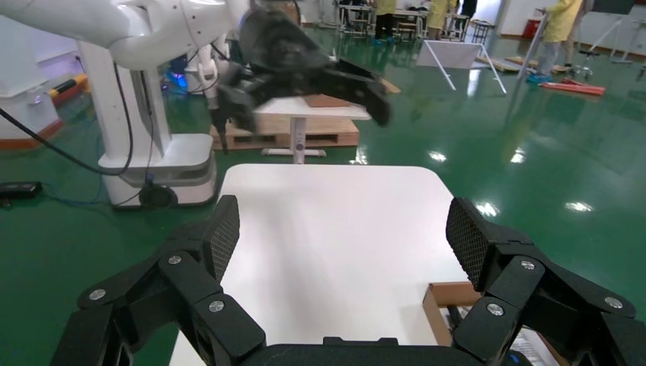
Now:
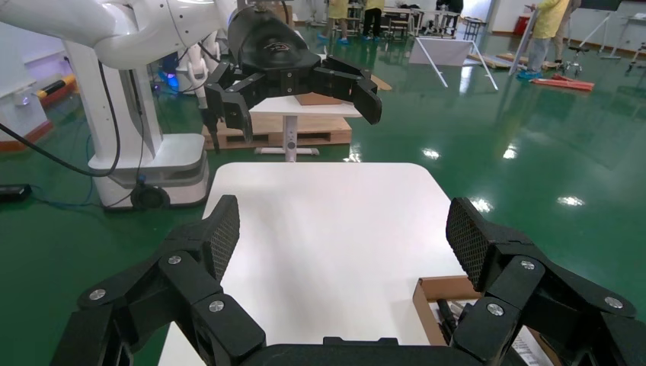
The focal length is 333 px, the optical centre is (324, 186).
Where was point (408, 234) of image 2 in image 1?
[416, 238]
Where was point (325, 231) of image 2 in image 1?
[333, 233]
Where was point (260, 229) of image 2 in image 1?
[268, 231]
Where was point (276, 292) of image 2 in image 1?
[283, 294]
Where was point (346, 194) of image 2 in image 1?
[353, 197]
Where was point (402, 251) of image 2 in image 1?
[410, 255]
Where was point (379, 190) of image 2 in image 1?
[387, 193]
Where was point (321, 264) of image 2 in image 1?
[329, 266]
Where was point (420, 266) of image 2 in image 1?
[428, 271]
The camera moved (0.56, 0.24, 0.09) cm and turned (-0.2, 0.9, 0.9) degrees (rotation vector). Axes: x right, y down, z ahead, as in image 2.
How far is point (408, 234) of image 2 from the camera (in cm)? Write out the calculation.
Same point in image 1: (416, 238)
Lens distortion: small
With the camera's turn undone = (416, 238) rotated by (0.2, -0.9, -0.9) degrees = (411, 235)
Parallax in x = 411 - 408 = 3 px, too small to triangulate
Depth ≈ 67.3 cm
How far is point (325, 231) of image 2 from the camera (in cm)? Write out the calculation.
Same point in image 1: (333, 233)
Lens distortion: small
With the camera's turn undone = (333, 233) rotated by (0.2, -0.9, -0.9) degrees = (328, 232)
Parallax in x = 328 - 325 = 3 px, too small to triangulate
Depth ≈ 67.8 cm
